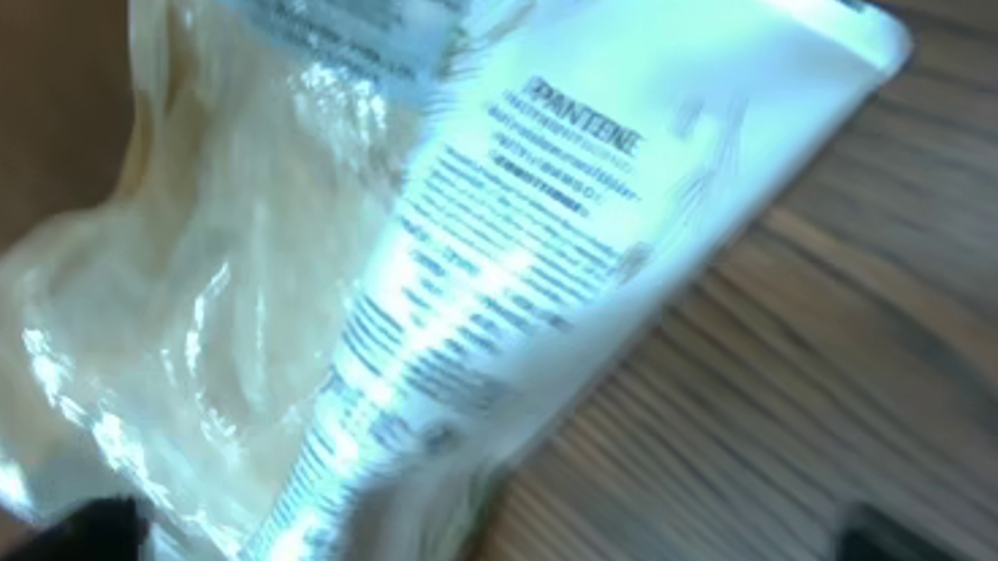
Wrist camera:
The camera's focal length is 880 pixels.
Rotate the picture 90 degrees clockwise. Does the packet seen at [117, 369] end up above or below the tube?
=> above
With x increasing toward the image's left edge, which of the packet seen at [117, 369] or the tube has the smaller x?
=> the tube
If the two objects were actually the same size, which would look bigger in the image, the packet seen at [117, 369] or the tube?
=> the tube
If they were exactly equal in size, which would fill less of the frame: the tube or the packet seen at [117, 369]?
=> the packet
